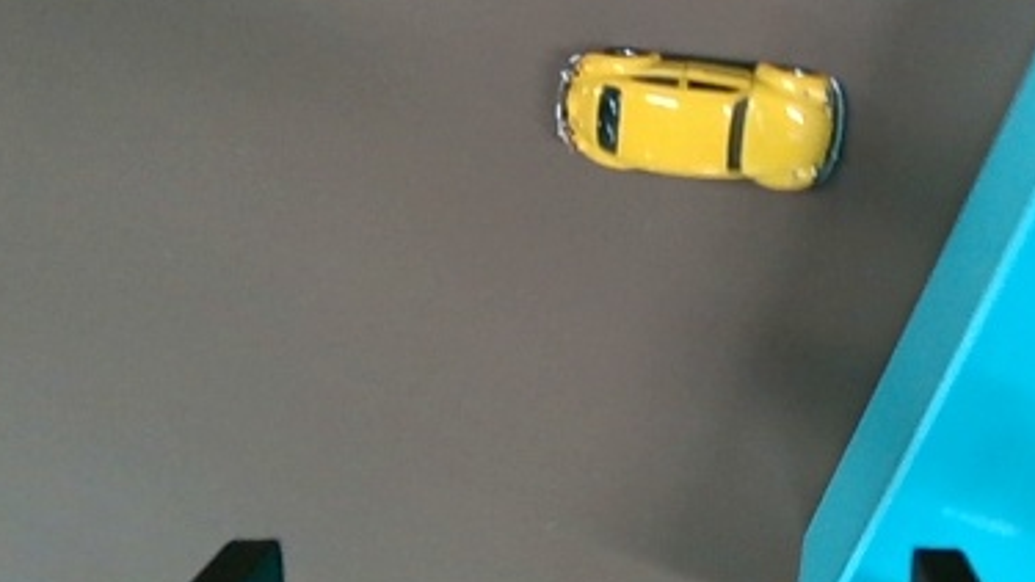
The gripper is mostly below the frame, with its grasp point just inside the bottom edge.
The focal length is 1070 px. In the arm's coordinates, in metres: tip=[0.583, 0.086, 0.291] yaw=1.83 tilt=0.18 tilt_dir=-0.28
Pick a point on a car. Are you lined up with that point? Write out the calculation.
Car: pixel (694, 114)
Where the gripper would land: (705, 155)
Error right in the picture ~ -0.004 m
Error up in the picture ~ 0.017 m
Picture right, in the arm's axes = (cos(yaw), sin(yaw)) = (cos(1.83), sin(1.83)) = (-0.256, 0.967)
Picture up, in the arm's axes = (-sin(yaw), cos(yaw)) = (-0.967, -0.256)
Move = error right * picture right + error up * picture up = -0.004 * (-0.256, 0.967) + 0.017 * (-0.967, -0.256) = (-0.015, -0.008) m
Target = tip + move = (0.583, 0.086) + (-0.015, -0.008) = (0.568, 0.078) m
Distance to move = sqrt((-0.015)**2 + (-0.008)**2) = 0.017 m
Lined up (within 0.02 m)? 0.017 < 0.02, so yes
